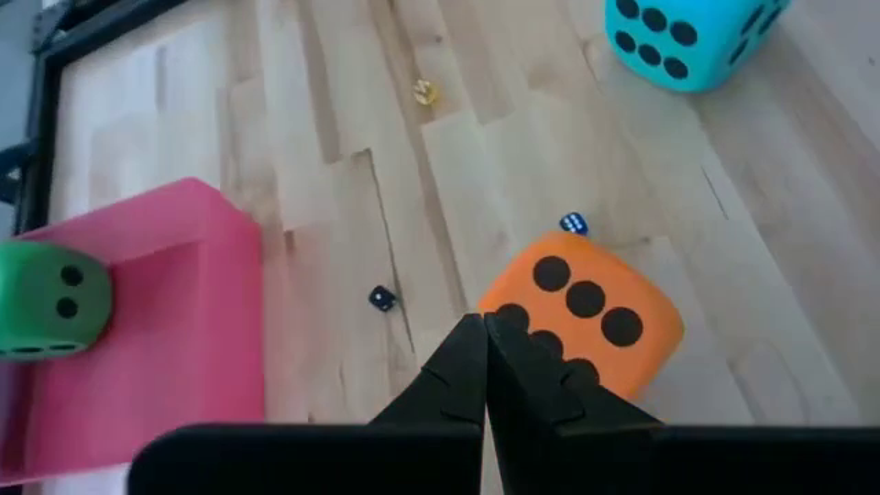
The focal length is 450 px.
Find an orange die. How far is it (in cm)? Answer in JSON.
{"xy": [585, 323], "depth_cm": 19.5}
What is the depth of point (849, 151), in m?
0.254
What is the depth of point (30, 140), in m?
0.469
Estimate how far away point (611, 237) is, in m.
0.281
